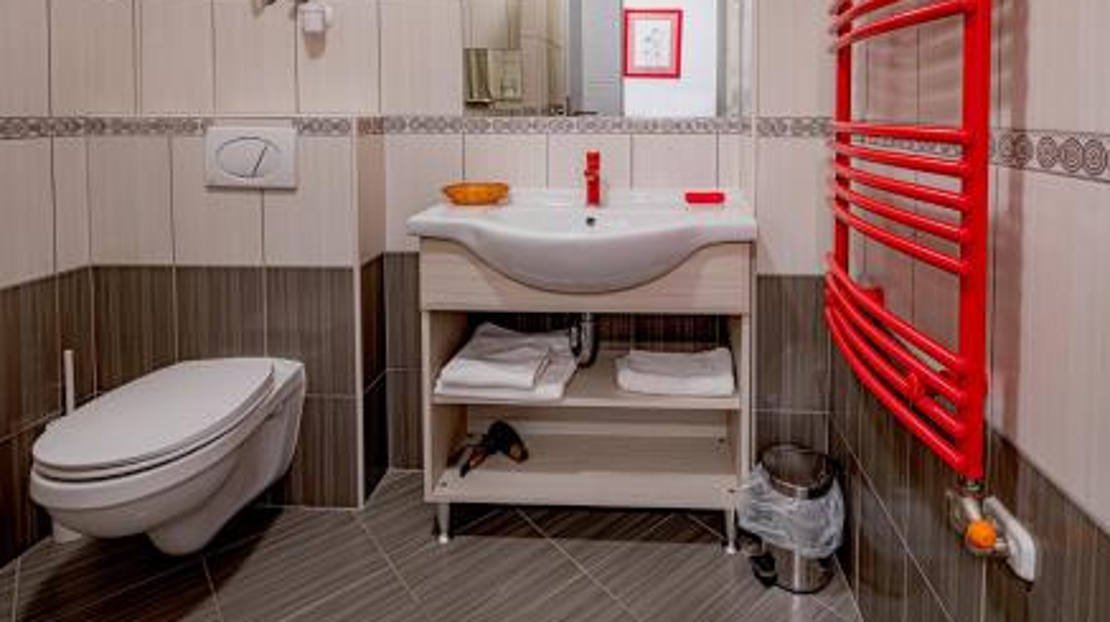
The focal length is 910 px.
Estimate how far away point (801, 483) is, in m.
2.07
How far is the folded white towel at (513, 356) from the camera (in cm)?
225.4
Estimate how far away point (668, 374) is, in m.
2.23
